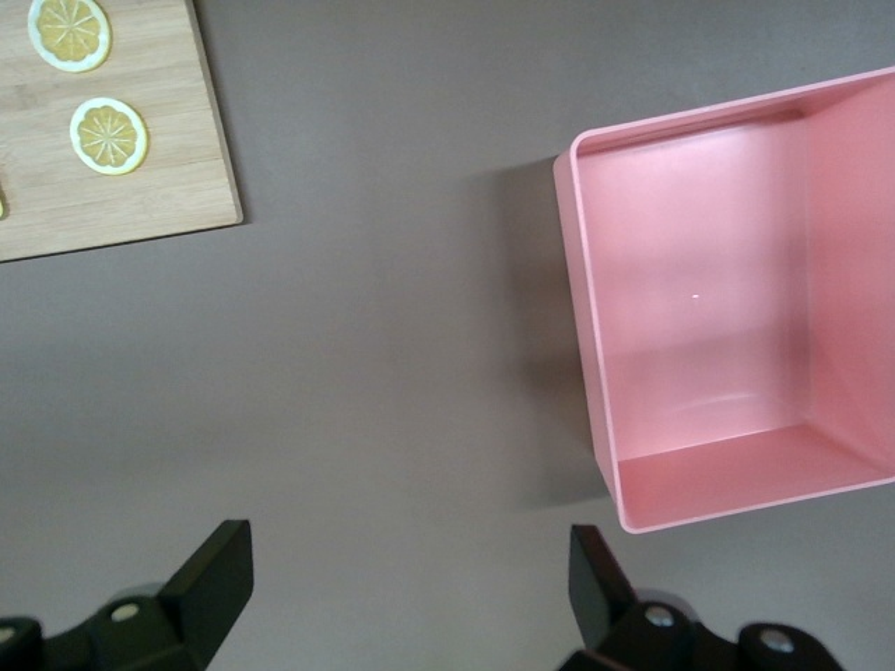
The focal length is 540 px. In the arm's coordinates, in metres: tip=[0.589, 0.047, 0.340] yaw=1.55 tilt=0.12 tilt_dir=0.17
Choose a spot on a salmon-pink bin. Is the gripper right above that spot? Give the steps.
Salmon-pink bin: at (729, 229)
Going straight down, the gripper lands at: (427, 318)
Error right in the picture ≈ 0.272 m
Error up in the picture ≈ 0.078 m
Picture right, in the arm's axes = (cos(yaw), sin(yaw)) = (cos(1.55), sin(1.55)) = (0.021, 1.000)
Picture up, in the arm's axes = (-sin(yaw), cos(yaw)) = (-1.000, 0.021)
Move = error right × picture right + error up × picture up = 0.272 × (0.021, 1.000) + 0.078 × (-1.000, 0.021) = (-0.072, 0.274) m
New position = tip + move = (0.589, 0.047) + (-0.072, 0.274) = (0.517, 0.321) m
Length of the move = √((-0.072)² + 0.274²) = 0.283 m
Lined up (within 0.02 m)? 0.283 ≥ 0.02, so no
